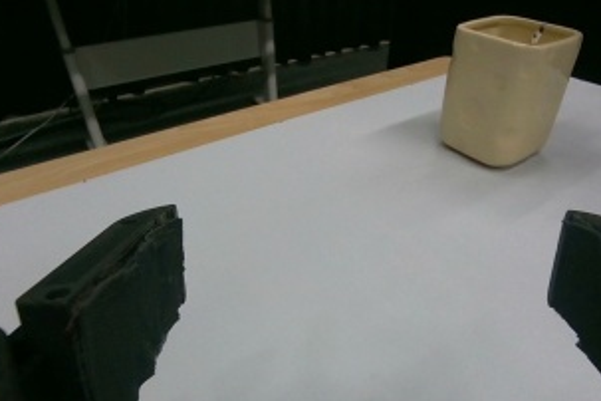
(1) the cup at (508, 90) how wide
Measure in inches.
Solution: ~3.9in.
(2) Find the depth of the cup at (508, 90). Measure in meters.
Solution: ~0.344m.
